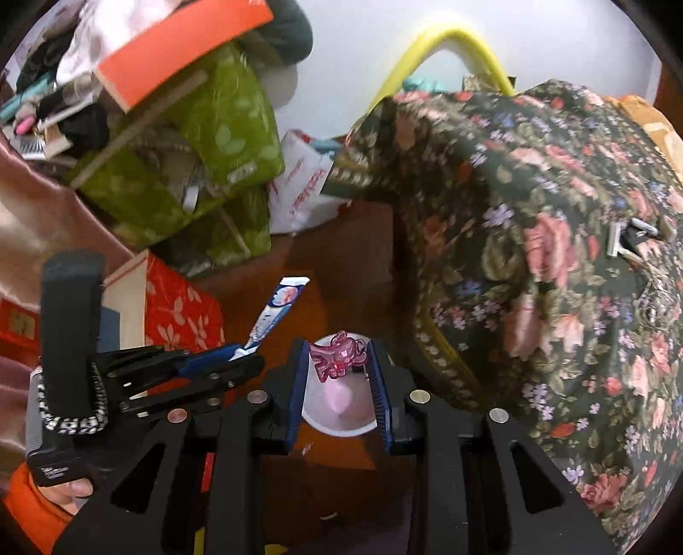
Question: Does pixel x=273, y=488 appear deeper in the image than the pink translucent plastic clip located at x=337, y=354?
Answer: yes

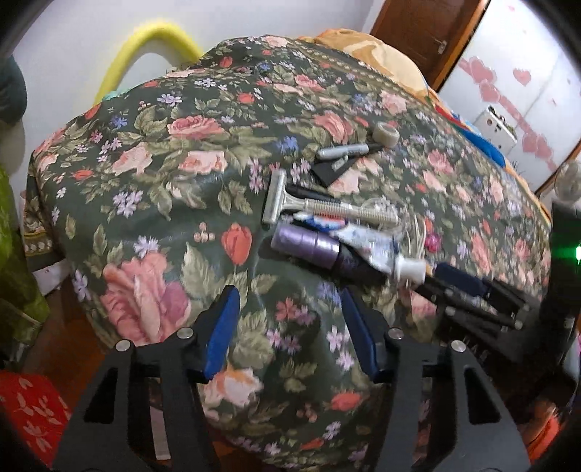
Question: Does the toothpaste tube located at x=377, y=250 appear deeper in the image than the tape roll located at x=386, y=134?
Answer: no

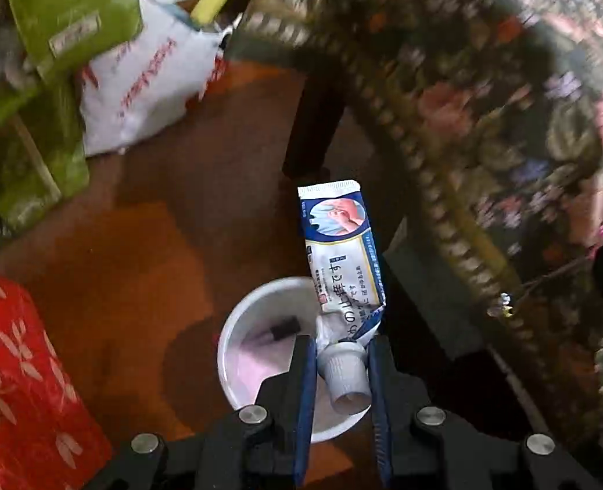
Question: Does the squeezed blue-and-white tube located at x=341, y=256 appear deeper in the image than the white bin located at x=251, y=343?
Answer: no

